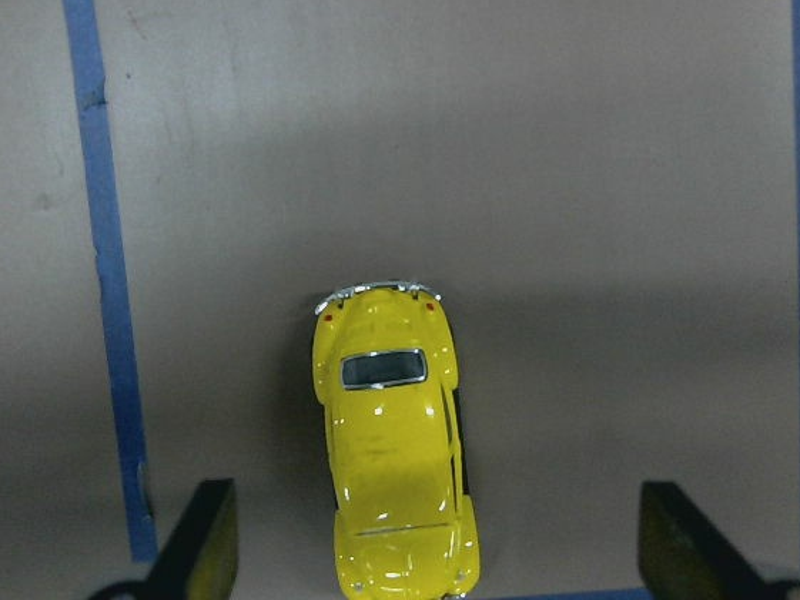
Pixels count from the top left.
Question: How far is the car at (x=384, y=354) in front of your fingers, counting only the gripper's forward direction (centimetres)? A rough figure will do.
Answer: 4

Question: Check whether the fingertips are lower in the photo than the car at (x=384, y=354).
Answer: Yes.

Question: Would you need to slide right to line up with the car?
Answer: No.

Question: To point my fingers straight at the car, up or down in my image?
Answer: up

